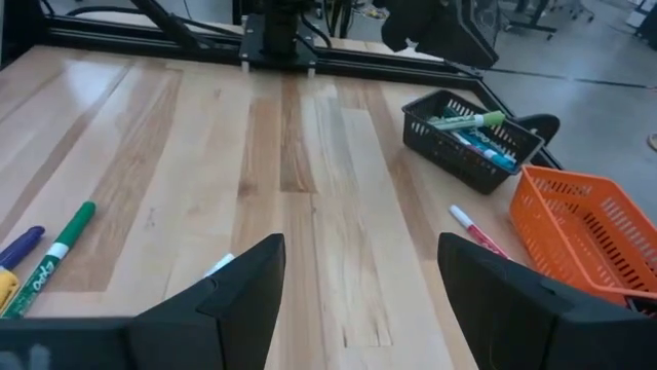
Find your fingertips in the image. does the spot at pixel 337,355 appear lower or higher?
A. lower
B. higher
A

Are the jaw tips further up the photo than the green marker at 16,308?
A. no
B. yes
B

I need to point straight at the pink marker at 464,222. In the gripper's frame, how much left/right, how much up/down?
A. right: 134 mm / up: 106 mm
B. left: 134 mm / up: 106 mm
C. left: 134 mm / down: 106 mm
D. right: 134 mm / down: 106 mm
D

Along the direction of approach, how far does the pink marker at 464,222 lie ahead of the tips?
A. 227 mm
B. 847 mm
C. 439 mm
A

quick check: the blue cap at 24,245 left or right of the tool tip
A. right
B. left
B

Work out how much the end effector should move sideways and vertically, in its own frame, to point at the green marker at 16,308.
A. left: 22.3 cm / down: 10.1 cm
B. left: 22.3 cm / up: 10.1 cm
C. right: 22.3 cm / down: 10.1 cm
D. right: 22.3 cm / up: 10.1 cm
A

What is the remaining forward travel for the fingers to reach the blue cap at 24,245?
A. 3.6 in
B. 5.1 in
B

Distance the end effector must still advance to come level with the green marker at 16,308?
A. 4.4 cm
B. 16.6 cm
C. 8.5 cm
C

